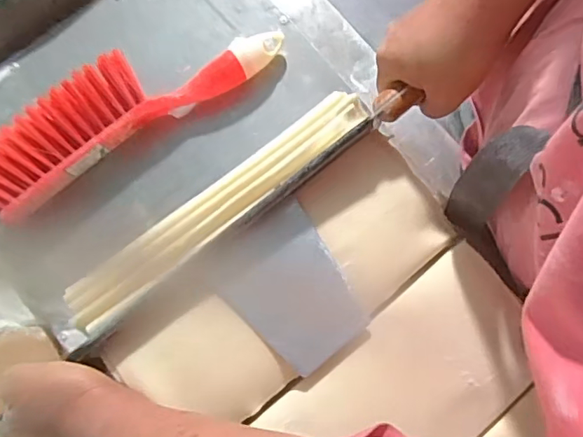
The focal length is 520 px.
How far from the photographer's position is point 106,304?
0.36 meters

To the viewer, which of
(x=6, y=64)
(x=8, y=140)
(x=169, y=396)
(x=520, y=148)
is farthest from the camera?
(x=6, y=64)

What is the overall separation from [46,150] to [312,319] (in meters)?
0.27

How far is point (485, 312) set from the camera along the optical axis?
36.6cm

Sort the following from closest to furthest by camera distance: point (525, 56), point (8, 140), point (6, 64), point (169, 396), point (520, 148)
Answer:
point (520, 148) < point (525, 56) < point (169, 396) < point (8, 140) < point (6, 64)

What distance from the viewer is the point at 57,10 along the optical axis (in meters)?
0.51

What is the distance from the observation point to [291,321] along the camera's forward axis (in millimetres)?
358

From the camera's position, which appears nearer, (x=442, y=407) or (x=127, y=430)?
(x=127, y=430)

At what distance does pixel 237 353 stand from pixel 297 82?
0.26 m

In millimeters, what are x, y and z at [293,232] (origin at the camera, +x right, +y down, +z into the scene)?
(1, 10, 365)

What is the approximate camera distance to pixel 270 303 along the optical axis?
35.9cm

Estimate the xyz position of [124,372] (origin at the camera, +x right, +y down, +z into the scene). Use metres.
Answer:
(-0.114, 0.105, 0.354)

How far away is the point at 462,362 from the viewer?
356 mm

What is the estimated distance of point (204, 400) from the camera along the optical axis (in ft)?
1.18

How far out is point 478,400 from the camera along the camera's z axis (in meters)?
0.35

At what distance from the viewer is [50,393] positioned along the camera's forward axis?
318mm

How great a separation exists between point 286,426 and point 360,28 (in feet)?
4.33

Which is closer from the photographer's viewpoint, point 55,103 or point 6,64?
point 55,103

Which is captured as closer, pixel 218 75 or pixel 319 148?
pixel 319 148

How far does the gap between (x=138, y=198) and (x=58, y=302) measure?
4.55 inches

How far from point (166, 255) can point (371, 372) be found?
0.16 meters

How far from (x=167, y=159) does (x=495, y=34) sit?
0.973 feet

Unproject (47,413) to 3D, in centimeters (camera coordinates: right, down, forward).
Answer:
(-14.9, 11.9, 31.7)
